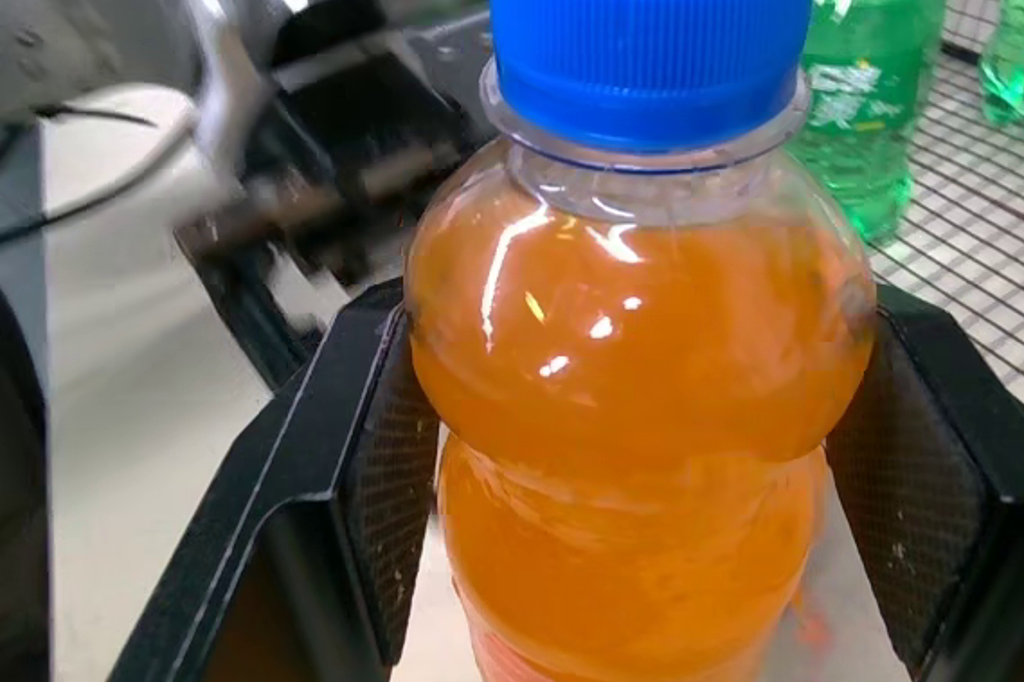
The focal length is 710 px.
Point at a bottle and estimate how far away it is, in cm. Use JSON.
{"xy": [641, 299], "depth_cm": 6.6}
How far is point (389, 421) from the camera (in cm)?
7.1
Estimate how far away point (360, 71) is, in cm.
15.0
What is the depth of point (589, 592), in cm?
8.6
